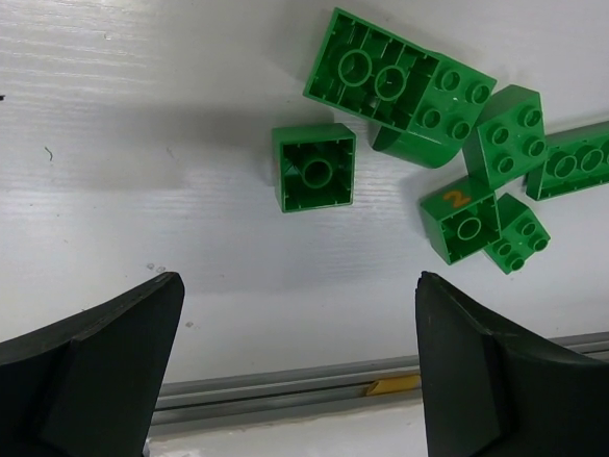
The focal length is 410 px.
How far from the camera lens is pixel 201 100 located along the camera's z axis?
6.51 inches

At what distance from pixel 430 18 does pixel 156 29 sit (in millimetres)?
109

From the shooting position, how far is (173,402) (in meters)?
0.25

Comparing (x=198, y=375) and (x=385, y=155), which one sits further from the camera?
(x=198, y=375)

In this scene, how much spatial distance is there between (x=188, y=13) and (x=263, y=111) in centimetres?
4.6

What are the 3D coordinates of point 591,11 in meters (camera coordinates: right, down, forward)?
(0.130, -0.098, 0.187)

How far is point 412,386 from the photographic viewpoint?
0.30 m

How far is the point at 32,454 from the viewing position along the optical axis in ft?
0.24

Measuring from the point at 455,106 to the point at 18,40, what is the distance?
0.546 feet

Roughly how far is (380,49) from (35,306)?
19.3cm

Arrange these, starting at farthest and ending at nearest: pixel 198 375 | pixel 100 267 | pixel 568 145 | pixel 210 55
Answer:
pixel 198 375, pixel 568 145, pixel 100 267, pixel 210 55

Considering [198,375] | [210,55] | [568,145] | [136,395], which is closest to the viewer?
[136,395]

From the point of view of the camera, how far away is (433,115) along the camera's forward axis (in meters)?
0.17

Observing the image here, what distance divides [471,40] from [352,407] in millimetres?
241

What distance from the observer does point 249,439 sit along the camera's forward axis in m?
0.27

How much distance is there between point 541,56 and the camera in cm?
19.2

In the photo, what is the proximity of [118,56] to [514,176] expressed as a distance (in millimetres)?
184

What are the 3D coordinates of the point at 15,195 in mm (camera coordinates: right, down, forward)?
(-119, -14, 166)

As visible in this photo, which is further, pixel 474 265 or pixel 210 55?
pixel 474 265

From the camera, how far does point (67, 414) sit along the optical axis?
8.1cm

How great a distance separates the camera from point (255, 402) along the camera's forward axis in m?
0.27

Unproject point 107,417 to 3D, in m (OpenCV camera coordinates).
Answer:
(-0.048, 0.046, 0.096)

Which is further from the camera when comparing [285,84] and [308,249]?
[308,249]
